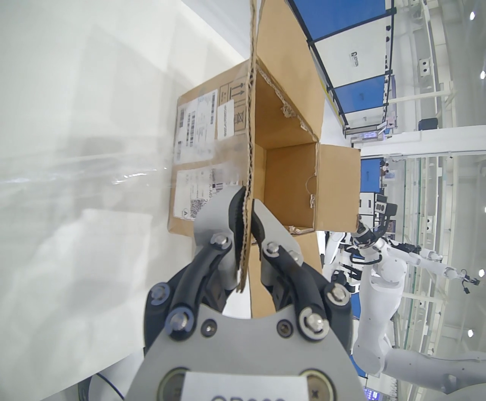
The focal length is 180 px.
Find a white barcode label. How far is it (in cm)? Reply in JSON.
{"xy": [196, 117], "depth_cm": 26.7}
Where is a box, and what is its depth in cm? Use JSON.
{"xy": [264, 146], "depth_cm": 52.0}
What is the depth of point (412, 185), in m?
5.49
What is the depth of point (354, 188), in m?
0.47
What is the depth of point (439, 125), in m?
4.42
